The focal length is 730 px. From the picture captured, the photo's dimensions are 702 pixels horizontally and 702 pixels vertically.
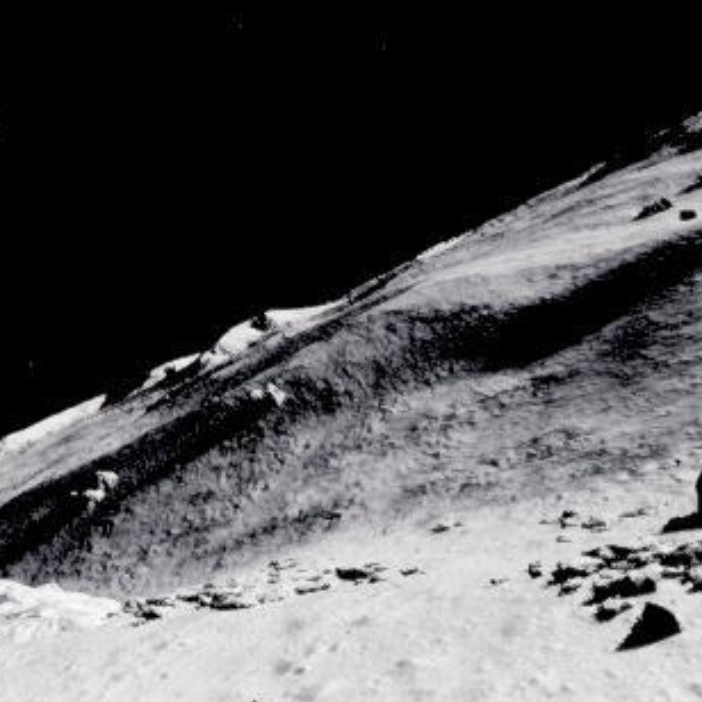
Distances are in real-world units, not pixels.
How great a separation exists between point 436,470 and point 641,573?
137 feet

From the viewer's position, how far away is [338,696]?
13.9 m

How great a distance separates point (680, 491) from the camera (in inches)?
1111

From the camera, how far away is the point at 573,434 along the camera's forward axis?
47.2 m

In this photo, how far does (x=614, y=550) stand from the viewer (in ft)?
62.4

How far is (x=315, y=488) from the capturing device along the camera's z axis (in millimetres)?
69025

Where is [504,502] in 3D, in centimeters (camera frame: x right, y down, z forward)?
(850, 792, 3993)

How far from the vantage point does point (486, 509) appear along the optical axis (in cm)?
3995

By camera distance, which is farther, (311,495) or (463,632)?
(311,495)

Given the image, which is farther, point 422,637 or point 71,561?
point 71,561

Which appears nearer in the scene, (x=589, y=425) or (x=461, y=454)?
(x=589, y=425)

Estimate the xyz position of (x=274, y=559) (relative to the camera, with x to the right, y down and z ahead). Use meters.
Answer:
(-4.48, 13.39, 52.71)

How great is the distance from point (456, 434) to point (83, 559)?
4100 centimetres

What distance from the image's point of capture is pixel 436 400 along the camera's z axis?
78896 millimetres

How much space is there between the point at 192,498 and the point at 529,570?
222 ft

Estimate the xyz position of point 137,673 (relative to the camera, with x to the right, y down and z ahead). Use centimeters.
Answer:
(-448, 696, 1856)

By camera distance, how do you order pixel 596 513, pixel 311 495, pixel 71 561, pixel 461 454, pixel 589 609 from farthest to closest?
pixel 71 561 > pixel 311 495 > pixel 461 454 > pixel 596 513 > pixel 589 609

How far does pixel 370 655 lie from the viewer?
1563cm

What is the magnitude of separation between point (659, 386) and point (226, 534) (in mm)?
40802

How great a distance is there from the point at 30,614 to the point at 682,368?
37516mm

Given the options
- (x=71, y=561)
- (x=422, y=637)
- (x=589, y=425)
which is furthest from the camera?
(x=71, y=561)

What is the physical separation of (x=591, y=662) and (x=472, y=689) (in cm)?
197

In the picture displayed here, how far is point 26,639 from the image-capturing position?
85.2 ft
